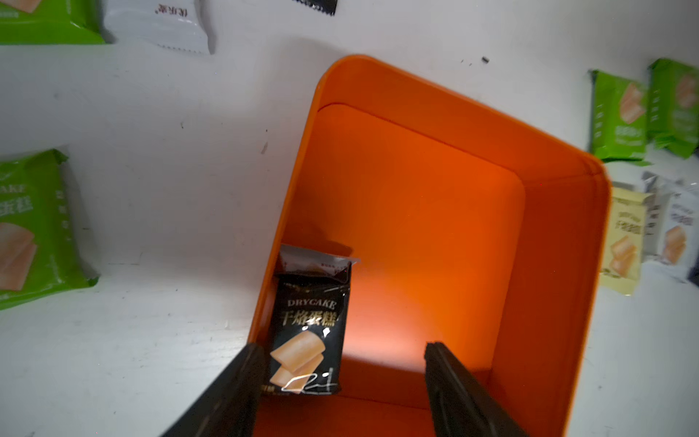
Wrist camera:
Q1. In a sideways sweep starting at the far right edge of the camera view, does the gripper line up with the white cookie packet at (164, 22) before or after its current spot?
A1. after

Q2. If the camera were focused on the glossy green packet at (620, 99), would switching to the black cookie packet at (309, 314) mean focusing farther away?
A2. no

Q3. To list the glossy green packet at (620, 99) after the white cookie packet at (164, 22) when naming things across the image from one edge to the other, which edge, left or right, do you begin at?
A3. left

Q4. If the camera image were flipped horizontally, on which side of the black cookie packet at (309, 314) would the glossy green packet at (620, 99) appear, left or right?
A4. left

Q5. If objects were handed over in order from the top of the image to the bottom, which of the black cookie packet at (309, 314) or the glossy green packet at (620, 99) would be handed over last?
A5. the black cookie packet

